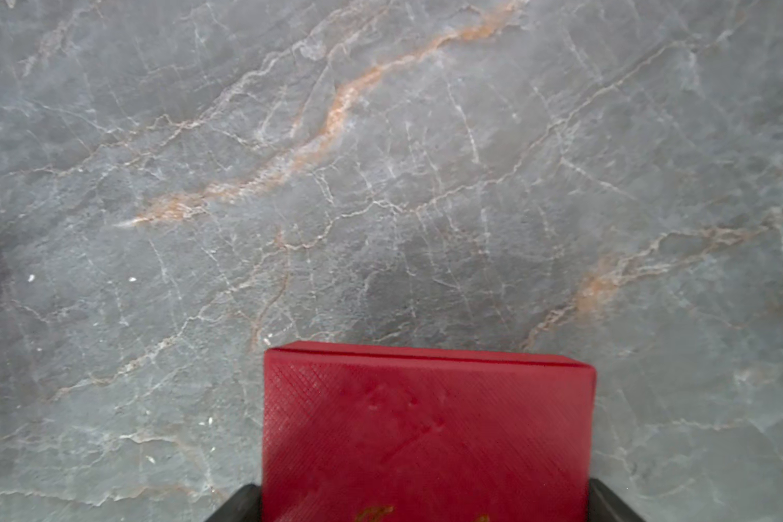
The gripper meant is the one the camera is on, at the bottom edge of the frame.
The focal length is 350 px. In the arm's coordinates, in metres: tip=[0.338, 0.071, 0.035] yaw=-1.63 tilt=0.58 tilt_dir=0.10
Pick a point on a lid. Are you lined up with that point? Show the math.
Lid: pixel (427, 448)
Going straight down, the gripper lands at: (423, 498)
Offset right in the picture: about 0.002 m
Offset up in the picture: about 0.016 m
Picture right, in the arm's axes = (cos(yaw), sin(yaw)) = (cos(-1.63), sin(-1.63)) = (-0.059, -0.998)
Picture up, in the arm's axes = (-sin(yaw), cos(yaw)) = (0.998, -0.059)
Move = offset right * picture right + offset up * picture up = 0.002 * (-0.059, -0.998) + 0.016 * (0.998, -0.059) = (0.016, -0.003) m
Target = tip + move = (0.338, 0.071) + (0.016, -0.003) = (0.354, 0.068) m
Length of the move = sqrt(0.016^2 + (-0.003)^2) = 0.016 m
Lined up (within 0.02 m)? 0.016 < 0.02, so yes
